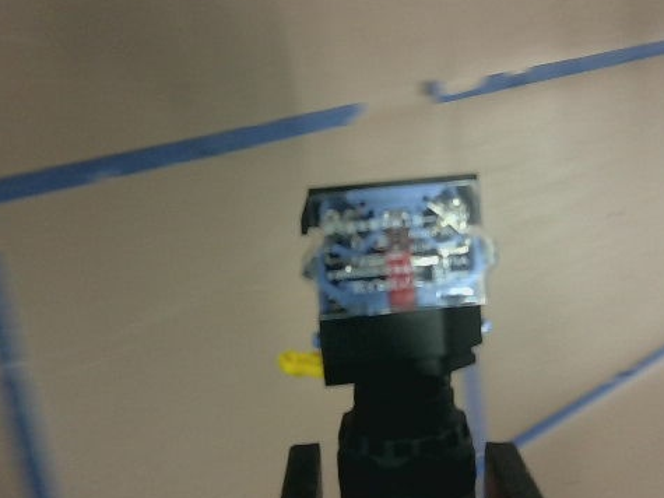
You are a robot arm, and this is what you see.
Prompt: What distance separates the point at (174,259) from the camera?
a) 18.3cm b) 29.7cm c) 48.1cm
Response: b) 29.7cm

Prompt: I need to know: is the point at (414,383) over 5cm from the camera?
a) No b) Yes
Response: b) Yes

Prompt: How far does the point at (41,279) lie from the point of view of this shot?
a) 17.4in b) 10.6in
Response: b) 10.6in

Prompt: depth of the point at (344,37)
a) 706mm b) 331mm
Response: b) 331mm

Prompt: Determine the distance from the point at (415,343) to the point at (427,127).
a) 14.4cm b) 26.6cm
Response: b) 26.6cm

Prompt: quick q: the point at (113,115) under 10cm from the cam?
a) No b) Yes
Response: a) No

